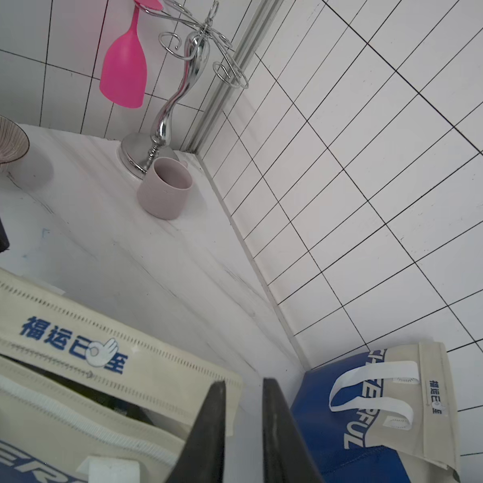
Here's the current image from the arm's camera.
[request] Suppose a check flags an error unless the white handle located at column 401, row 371 sits right of the gripper from the camera's view. Would the check pass?
A: yes
B: no
[reply] A
[request] To centre the white handle in a zoomed-in view, which direction should the image itself be dragged, left or right?
A: right
B: left
[reply] B
[request] Cropping away the half of the image without the part of the bag located at column 374, row 405, which half would be kept, left or right?
A: right
B: left
[reply] A
